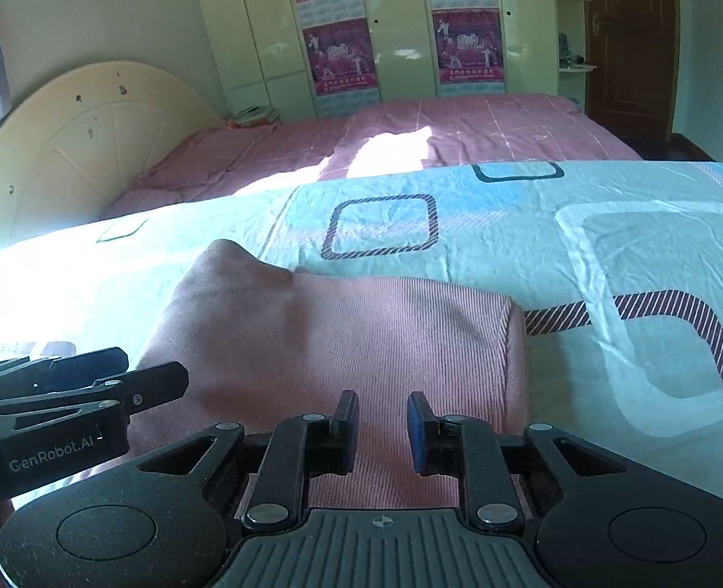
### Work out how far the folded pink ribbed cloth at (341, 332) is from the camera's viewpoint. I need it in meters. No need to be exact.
0.24 meters or so.

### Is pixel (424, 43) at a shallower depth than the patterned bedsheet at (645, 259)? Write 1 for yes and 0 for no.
0

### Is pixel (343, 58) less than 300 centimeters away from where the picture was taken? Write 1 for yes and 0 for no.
1

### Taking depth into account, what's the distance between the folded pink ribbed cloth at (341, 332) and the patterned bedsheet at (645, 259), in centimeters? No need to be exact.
Close to 25 centimeters.

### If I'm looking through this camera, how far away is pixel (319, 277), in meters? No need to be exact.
0.29 meters.

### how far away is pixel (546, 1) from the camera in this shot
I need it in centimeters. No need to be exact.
It's about 157 centimeters away.

